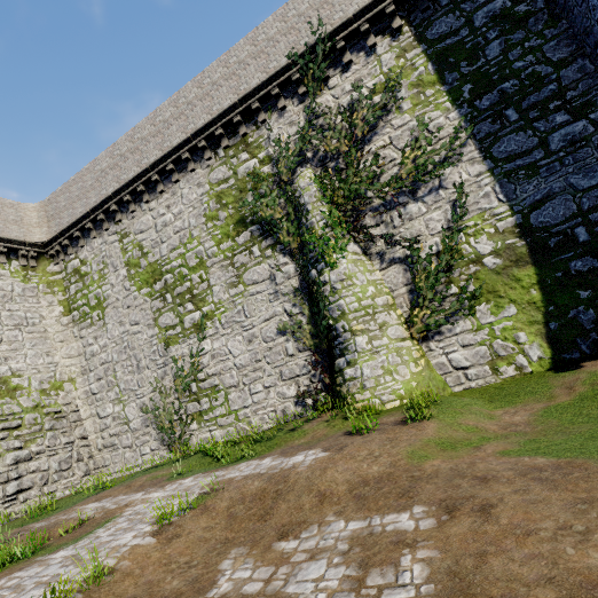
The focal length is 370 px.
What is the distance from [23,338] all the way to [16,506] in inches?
301

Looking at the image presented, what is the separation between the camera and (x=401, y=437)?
27.4ft

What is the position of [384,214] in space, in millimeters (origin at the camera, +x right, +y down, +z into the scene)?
(3035, -3040, 13180)

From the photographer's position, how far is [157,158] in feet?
55.4

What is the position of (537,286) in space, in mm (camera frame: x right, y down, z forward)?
(7143, -385, 11305)

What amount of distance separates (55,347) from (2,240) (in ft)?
20.2

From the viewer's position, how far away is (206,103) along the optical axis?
15.9m

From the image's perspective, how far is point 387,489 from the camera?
648cm

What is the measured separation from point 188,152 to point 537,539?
1737cm

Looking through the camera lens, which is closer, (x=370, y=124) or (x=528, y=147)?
(x=528, y=147)

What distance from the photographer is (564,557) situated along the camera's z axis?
3864 mm

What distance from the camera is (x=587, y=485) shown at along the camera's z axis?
16.8 feet

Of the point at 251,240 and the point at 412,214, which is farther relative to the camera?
the point at 251,240

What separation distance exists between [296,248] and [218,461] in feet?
26.6

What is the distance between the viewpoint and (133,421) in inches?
686

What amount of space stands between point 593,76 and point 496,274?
635cm

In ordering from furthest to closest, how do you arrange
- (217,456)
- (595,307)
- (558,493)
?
(217,456), (595,307), (558,493)

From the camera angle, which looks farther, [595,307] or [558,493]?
[595,307]

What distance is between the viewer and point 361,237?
13470 mm

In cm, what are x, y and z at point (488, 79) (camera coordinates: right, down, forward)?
(619, -720, 1204)

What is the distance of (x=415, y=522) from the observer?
5.26 metres

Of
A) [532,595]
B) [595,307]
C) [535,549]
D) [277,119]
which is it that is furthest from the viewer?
[277,119]

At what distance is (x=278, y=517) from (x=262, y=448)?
201 inches
